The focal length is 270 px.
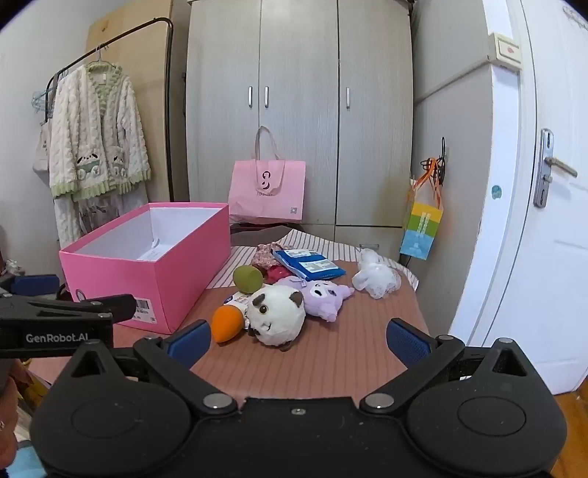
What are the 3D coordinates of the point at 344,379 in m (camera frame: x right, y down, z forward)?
(0.053, 0.132, 0.281)

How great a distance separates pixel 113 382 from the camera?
0.06m

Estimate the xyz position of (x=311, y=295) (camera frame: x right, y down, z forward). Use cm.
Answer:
(1.9, 4.8, 37.5)

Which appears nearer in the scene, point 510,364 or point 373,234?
point 510,364

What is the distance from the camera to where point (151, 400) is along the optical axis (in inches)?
2.04

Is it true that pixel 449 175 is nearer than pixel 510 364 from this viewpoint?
No

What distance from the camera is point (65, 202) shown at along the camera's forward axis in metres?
0.84

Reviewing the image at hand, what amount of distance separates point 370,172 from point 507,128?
72.7 centimetres

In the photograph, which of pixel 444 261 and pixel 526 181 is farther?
pixel 444 261

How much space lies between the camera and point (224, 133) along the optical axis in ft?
3.66

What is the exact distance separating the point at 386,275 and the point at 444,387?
0.39 m

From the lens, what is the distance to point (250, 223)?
116.7 centimetres

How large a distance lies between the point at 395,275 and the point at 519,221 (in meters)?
0.47

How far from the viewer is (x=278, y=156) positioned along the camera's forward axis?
3.789 feet

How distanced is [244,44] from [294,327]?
1.24m

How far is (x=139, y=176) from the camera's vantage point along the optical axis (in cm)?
114.9

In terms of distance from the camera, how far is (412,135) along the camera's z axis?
3.825 feet
